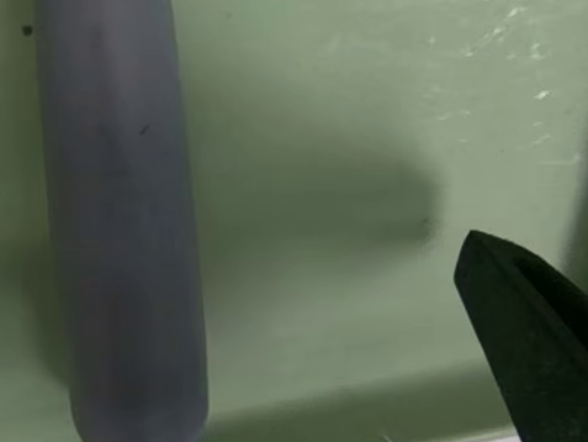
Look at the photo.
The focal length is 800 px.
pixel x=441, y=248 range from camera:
6 inches
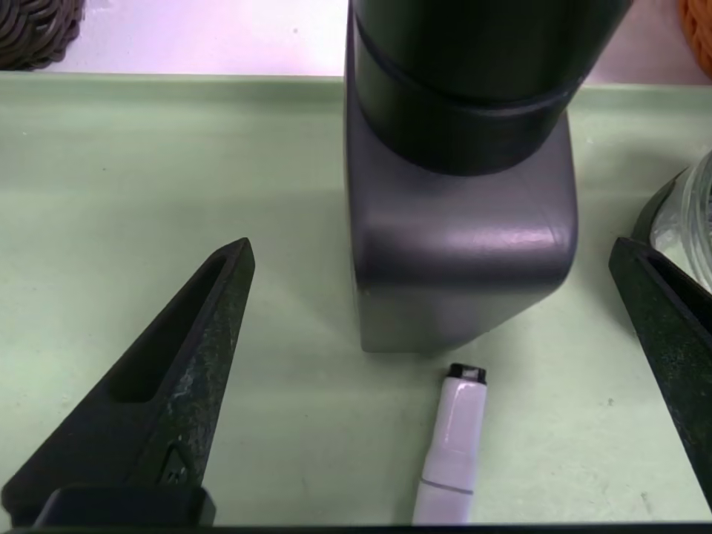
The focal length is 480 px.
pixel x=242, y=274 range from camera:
5 inches
